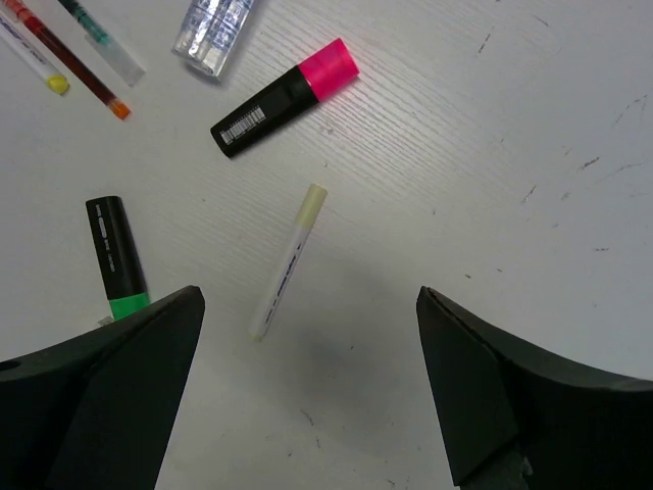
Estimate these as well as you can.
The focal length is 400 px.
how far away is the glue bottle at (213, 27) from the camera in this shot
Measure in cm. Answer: 24.7
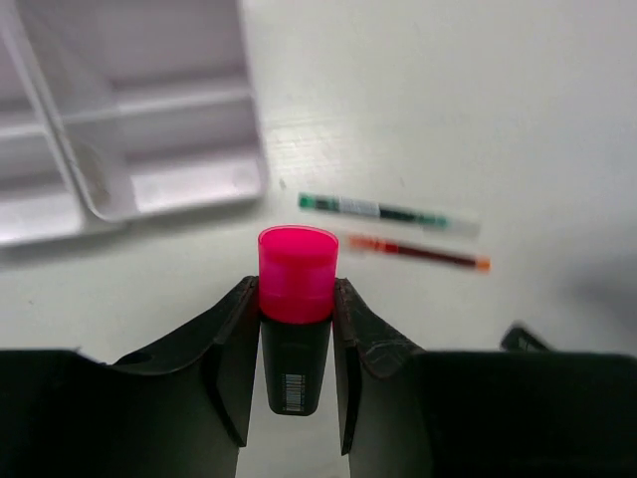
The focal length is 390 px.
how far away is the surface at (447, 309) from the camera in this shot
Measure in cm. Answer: 30.6
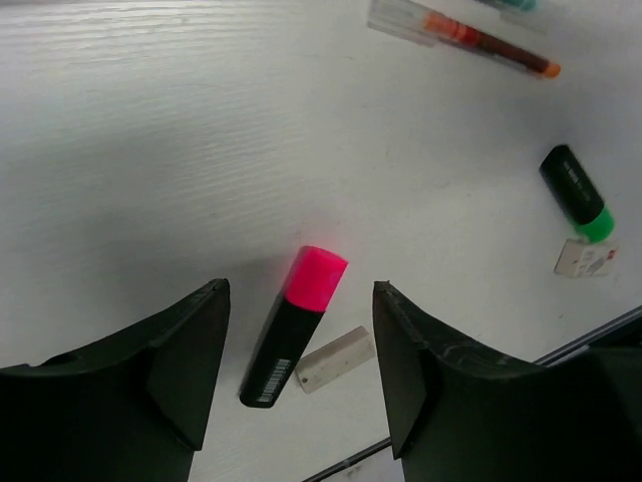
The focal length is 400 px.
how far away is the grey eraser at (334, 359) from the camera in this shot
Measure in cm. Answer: 25.4
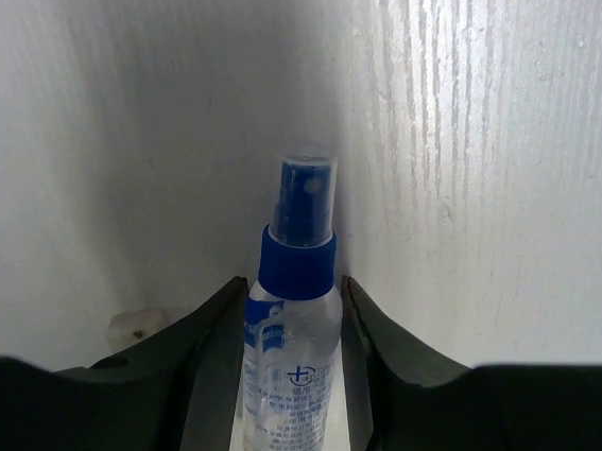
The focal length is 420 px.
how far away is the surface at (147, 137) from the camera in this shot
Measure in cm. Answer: 13.1
